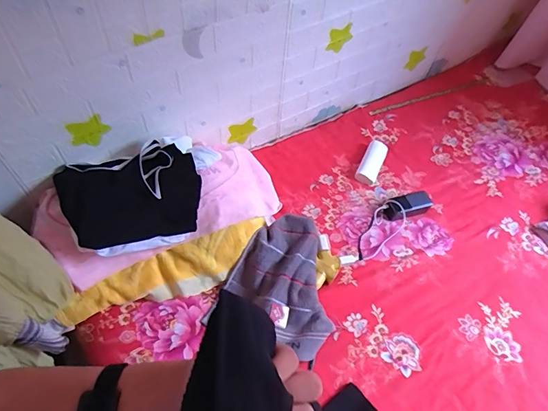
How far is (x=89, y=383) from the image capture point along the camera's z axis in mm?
356

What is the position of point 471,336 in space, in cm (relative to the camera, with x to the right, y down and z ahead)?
(48.0, 32.0, 99.5)

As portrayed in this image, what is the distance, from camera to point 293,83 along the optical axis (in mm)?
1099

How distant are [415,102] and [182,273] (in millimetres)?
988

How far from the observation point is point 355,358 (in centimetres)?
94.3

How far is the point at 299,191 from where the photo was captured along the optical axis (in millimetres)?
1324

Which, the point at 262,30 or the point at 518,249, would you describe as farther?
the point at 518,249

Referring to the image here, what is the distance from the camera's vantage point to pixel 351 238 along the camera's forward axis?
1081 millimetres

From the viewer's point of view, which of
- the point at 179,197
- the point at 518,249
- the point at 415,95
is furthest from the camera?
the point at 415,95

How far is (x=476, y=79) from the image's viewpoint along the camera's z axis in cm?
152.3

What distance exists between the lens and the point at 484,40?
1.52 m

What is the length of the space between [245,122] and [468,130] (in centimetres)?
78.3

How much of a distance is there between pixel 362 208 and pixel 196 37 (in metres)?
0.62

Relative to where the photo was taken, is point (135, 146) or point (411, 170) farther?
point (411, 170)

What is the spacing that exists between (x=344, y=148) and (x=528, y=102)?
759mm

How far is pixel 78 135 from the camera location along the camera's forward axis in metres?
0.85

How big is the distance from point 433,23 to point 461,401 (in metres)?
1.07

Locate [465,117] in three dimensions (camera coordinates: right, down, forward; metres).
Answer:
(0.658, -0.302, 1.403)

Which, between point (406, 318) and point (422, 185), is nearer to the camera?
point (406, 318)

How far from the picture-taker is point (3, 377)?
35.1cm

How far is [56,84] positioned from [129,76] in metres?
0.14

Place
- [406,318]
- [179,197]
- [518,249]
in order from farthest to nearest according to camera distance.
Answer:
1. [518,249]
2. [406,318]
3. [179,197]

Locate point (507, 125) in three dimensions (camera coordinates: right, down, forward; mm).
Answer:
(806, -278, 1420)
